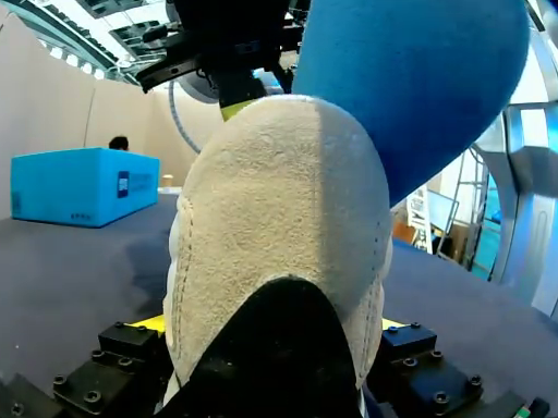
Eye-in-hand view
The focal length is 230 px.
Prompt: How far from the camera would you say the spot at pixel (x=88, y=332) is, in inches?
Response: 3.7 inches

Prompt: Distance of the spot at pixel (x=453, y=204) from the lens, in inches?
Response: 72.0 inches

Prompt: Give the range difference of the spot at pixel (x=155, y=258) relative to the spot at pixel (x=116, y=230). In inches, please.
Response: -3.2 inches

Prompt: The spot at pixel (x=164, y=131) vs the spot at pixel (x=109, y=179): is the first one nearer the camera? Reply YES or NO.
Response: NO

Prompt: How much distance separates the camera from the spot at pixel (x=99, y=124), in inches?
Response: 68.6 inches

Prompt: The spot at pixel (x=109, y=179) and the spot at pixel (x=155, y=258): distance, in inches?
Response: 8.8 inches

